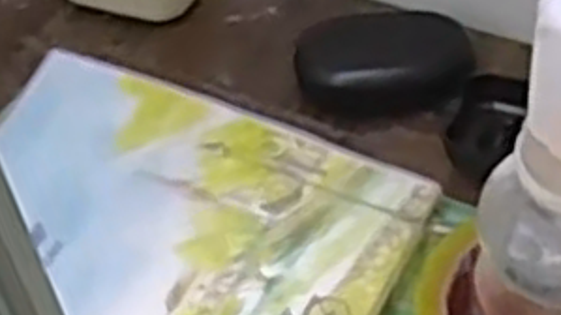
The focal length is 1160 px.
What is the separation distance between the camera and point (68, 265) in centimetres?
50.2

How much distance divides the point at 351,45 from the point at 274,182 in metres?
0.093

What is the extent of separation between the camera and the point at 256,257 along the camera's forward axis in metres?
0.494

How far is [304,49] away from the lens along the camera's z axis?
572 millimetres

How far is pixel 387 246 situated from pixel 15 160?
0.176 metres

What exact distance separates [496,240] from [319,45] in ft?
0.719

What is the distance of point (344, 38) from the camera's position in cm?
57.1

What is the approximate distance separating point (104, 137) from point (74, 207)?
0.126 ft

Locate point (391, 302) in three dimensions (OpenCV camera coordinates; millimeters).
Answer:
(46, 60, 482)

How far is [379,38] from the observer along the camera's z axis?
571 millimetres

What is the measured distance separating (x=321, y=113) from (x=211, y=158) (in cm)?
7.1

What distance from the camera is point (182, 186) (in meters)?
0.521

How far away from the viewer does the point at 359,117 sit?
567 millimetres

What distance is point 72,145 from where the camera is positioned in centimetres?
54.1

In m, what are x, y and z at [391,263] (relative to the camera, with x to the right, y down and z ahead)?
(0.046, 0.044, 0.483)

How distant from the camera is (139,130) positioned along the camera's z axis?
0.542 meters

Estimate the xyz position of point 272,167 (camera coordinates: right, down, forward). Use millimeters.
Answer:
(-3, 5, 521)

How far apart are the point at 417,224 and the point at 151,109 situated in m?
0.140
